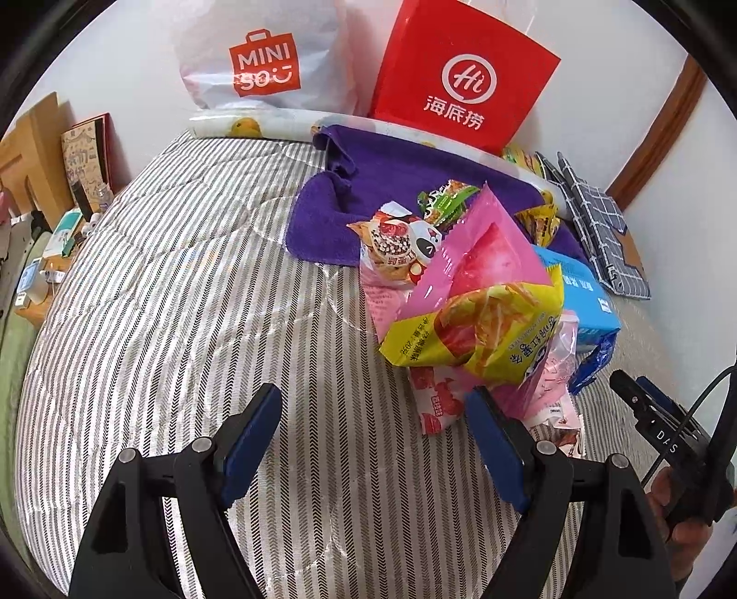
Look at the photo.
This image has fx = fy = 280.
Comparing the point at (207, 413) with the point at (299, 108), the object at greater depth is the point at (299, 108).
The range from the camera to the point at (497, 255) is 12.3cm.
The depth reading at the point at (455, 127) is 36.6cm.
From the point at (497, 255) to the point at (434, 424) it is 10.0cm.
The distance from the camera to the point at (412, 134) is 33.1cm.
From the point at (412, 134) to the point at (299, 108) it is 16.0cm.
